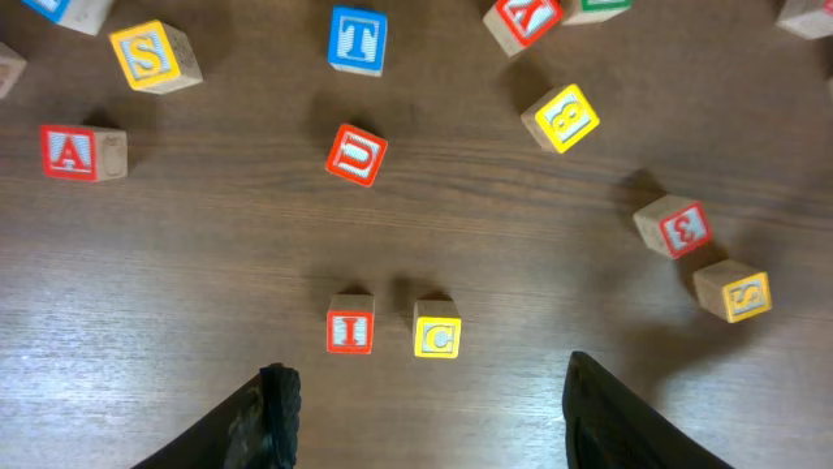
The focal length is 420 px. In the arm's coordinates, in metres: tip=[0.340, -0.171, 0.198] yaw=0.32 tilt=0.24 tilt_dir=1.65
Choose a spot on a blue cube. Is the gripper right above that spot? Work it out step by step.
Blue cube: at (359, 25)
Spot straight below the gripper: (398, 218)
Gap right in the image: about -0.022 m
Gap up in the image: about 0.117 m
Image right, in the arm's axes = (cos(yaw), sin(yaw)) = (cos(0.32), sin(0.32)) = (0.949, 0.315)
Image up, in the arm's axes = (-sin(yaw), cos(yaw)) = (-0.315, 0.949)
Move = gap right * image right + gap up * image up = -0.022 * (0.949, 0.315) + 0.117 * (-0.315, 0.949) = (-0.058, 0.104) m
Goal = tip + move = (0.340, -0.171) + (-0.058, 0.104) = (0.282, -0.067) m
Distance to move = sqrt((-0.058)^2 + 0.104^2) = 0.119 m
Lined up (within 0.02 m)? 0.119 >= 0.02, so no
